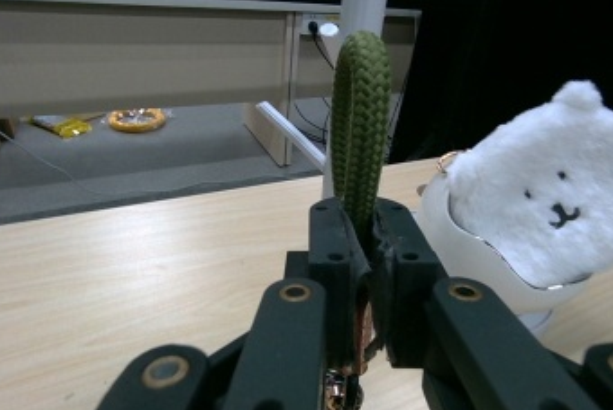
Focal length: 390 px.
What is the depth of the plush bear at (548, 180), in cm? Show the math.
Actual span ≈ 12.1 cm
Opposite edges: (512, 122), (604, 268)
Span in the image = sqrt((604 - 512)^2 + (268 - 122)^2) = 173 px
Distance from the camera = focal length * actual span / span in the image = 390 * 12.1 / 173 = 27.3 cm
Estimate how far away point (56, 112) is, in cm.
129.0
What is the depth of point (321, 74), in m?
1.699
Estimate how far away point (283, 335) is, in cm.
6.0
